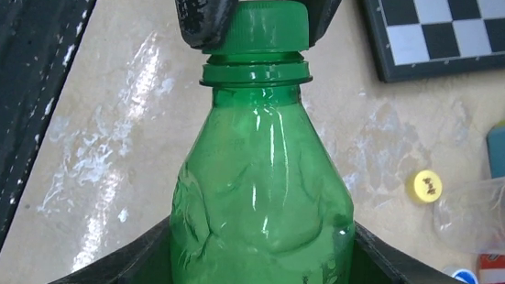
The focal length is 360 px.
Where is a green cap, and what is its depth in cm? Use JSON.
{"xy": [264, 26], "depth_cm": 8.7}
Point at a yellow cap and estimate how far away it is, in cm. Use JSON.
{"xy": [423, 186], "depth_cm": 31.7}
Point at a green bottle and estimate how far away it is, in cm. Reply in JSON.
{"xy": [262, 216], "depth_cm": 9.4}
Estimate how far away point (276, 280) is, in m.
0.096
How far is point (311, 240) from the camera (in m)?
0.099
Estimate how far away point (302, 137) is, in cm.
10.0
